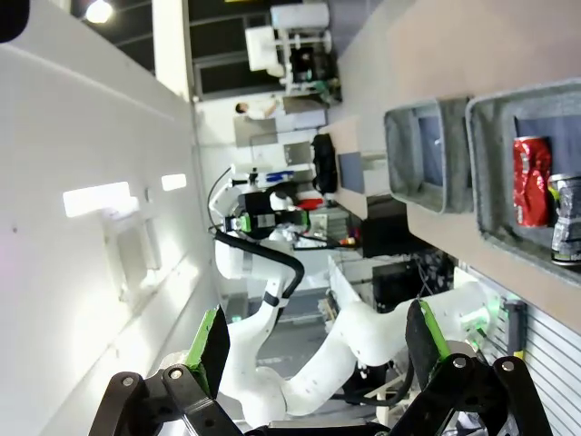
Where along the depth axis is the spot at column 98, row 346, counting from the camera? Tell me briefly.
6 feet or so.
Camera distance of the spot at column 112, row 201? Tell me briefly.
Around 8 feet.
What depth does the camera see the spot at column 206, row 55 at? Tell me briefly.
It's about 17 feet away.
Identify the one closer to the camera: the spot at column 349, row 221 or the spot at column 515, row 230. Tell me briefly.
The spot at column 515, row 230 is nearer.
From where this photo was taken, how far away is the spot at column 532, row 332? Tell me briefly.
Roughly 2 feet.
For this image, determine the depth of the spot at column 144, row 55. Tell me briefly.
I'd say 16 feet.
